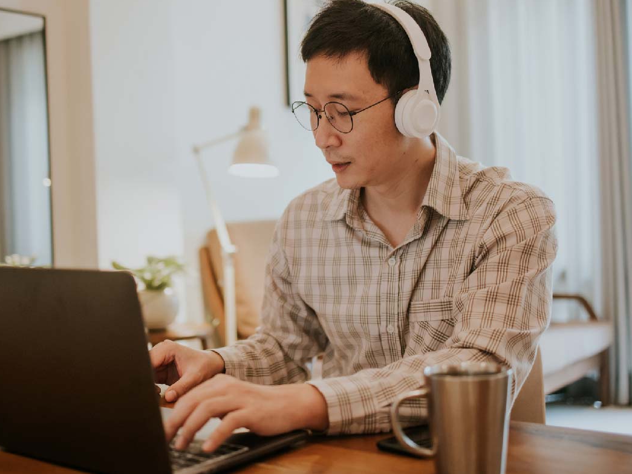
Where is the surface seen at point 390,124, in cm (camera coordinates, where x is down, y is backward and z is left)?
(-19, -137, -13)

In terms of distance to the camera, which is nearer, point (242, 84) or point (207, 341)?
point (207, 341)

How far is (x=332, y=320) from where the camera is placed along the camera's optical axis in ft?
4.73

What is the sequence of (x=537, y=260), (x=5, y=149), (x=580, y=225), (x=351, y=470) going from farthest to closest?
(x=580, y=225)
(x=5, y=149)
(x=537, y=260)
(x=351, y=470)

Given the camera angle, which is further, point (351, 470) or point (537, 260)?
point (537, 260)

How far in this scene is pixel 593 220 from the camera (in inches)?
155

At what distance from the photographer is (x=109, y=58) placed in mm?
2983

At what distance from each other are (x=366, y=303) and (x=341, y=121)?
32 centimetres

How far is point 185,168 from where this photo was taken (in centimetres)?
338

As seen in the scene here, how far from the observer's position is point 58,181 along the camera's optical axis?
117 inches

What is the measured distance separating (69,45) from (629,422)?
2835mm

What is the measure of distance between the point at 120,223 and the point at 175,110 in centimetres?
57

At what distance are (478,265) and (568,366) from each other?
245 cm

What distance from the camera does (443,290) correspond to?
1336 millimetres

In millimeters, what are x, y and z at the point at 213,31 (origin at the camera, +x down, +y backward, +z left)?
(-906, -3506, 452)

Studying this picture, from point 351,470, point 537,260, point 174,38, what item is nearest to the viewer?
point 351,470

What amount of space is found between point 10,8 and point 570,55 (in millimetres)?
2627

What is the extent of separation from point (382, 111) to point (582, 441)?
2.19 feet

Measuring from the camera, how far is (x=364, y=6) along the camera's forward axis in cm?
137

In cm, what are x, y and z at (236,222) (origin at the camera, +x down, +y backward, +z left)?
(-6, -344, 34)

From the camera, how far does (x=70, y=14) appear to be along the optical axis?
117 inches

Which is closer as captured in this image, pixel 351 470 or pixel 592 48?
pixel 351 470

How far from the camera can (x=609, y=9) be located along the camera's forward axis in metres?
3.85
